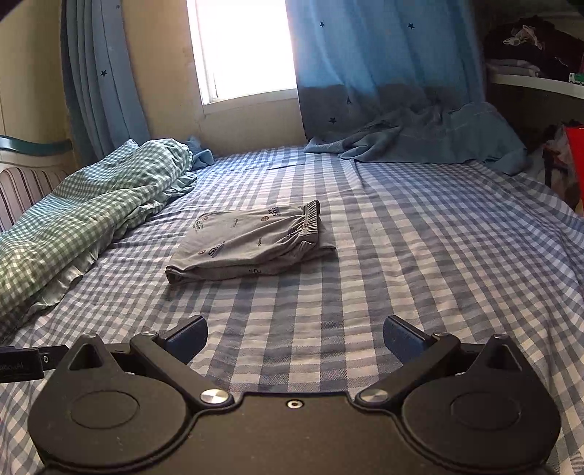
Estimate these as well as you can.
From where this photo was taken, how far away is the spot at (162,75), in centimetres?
104.6
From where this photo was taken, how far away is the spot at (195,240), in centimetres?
49.6
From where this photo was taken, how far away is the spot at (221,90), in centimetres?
122.2
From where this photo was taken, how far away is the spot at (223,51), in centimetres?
108.2
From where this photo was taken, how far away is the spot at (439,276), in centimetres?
36.1
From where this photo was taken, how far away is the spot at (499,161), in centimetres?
70.8
